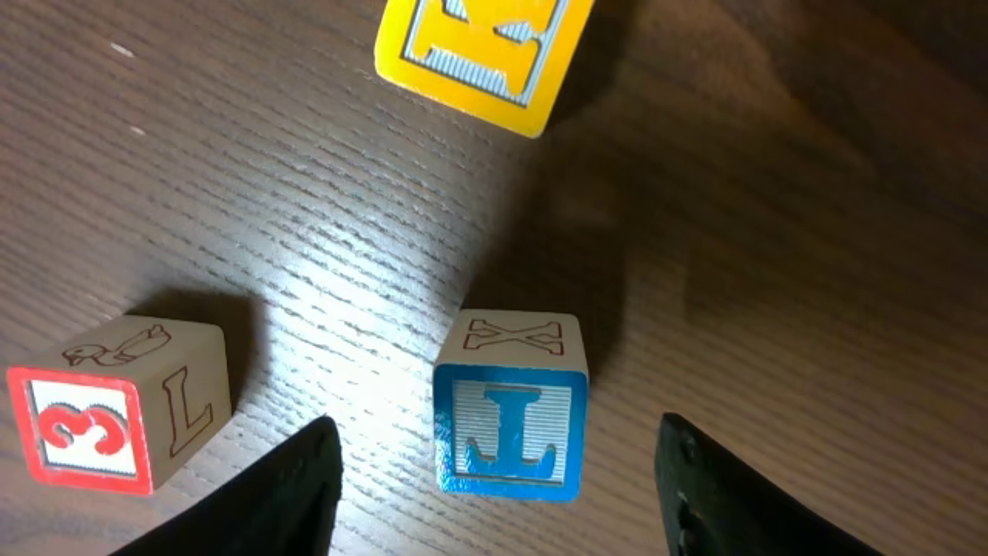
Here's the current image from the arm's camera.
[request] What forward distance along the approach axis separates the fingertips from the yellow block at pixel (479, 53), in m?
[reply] 0.016
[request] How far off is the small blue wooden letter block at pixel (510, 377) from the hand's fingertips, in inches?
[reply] 0.6
